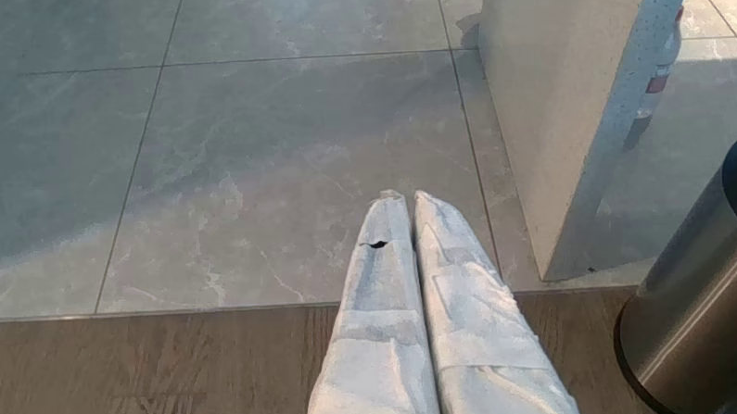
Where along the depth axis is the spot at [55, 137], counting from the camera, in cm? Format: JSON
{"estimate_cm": 117.5}
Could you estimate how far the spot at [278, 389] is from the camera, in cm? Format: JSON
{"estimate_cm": 80.5}
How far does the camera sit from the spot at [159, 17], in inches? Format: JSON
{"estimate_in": 57.8}
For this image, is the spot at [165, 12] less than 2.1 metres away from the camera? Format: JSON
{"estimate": true}
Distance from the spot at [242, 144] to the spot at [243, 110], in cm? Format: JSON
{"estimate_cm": 10.6}
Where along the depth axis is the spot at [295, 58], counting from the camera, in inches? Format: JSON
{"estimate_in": 52.4}
